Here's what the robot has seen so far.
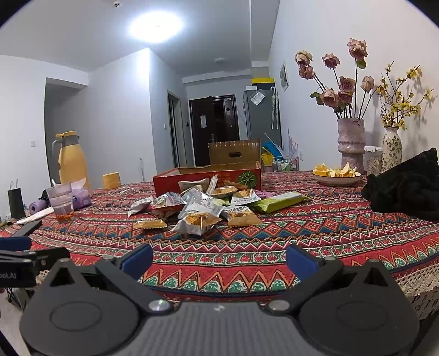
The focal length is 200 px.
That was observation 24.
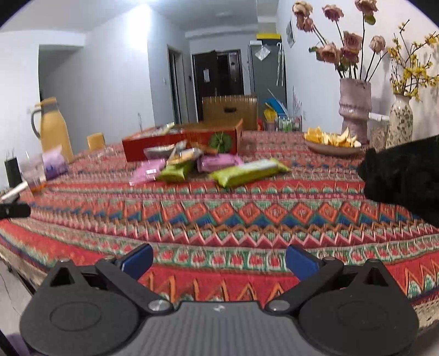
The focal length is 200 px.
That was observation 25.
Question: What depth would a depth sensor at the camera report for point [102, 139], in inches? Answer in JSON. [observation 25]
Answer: {"answer_in": 35.0}

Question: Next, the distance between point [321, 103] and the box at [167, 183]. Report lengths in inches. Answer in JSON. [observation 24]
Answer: {"answer_in": 27.7}

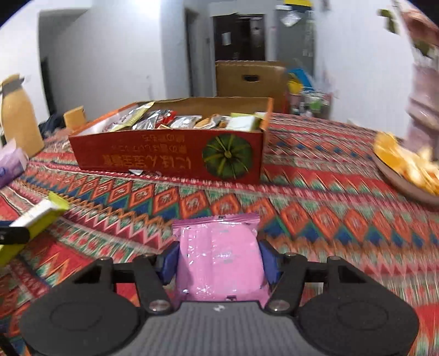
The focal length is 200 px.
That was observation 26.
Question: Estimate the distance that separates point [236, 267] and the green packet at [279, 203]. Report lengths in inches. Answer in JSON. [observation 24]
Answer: {"answer_in": 8.6}

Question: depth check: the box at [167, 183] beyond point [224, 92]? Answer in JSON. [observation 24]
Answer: {"answer": false}

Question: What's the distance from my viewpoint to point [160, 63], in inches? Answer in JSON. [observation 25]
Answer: {"answer_in": 108.7}

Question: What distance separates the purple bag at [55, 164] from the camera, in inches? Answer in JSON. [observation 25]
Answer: {"answer_in": 20.7}

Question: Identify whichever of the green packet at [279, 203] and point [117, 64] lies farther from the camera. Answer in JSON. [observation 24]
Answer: {"answer": "point [117, 64]"}

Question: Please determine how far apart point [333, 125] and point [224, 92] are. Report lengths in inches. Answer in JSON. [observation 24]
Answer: {"answer_in": 160.9}

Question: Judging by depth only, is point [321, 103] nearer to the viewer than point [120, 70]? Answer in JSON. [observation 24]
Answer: {"answer": true}

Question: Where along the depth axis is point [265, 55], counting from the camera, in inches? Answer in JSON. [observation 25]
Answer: {"answer_in": 98.3}

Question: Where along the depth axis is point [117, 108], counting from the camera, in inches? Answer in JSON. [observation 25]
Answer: {"answer_in": 108.0}

